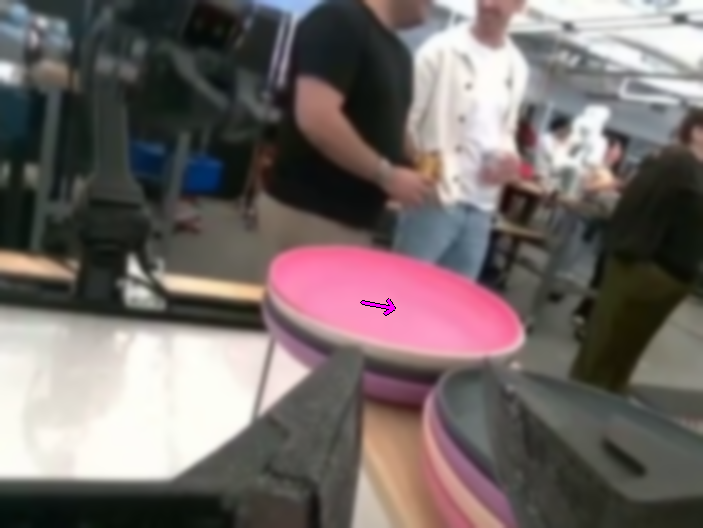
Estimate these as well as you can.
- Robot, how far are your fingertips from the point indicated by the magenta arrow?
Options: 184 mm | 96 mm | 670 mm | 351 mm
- 351 mm
